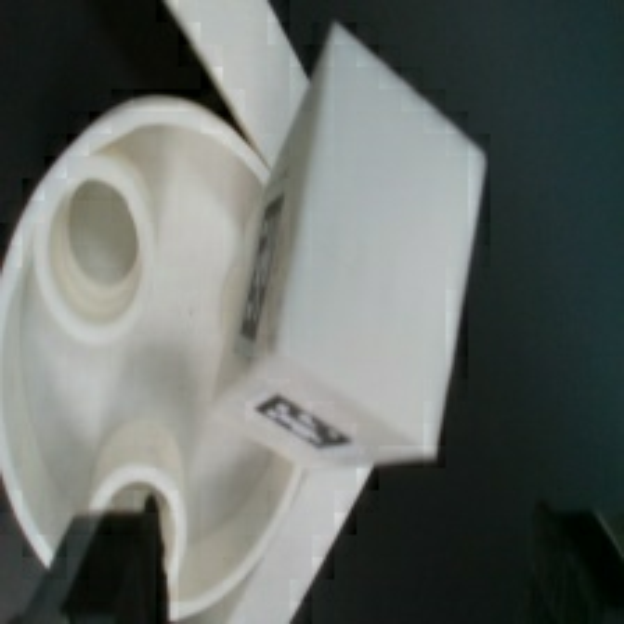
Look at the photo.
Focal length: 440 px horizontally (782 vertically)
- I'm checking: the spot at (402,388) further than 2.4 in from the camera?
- yes
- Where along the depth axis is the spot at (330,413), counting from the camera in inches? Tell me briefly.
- The camera is 4 in from the spot at (330,413).
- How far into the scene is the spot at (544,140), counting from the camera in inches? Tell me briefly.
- Approximately 8 in.
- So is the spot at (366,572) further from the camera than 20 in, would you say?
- no
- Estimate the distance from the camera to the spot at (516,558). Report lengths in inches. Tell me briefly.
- Around 10 in.
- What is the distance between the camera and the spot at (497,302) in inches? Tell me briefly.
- It's about 9 in away.
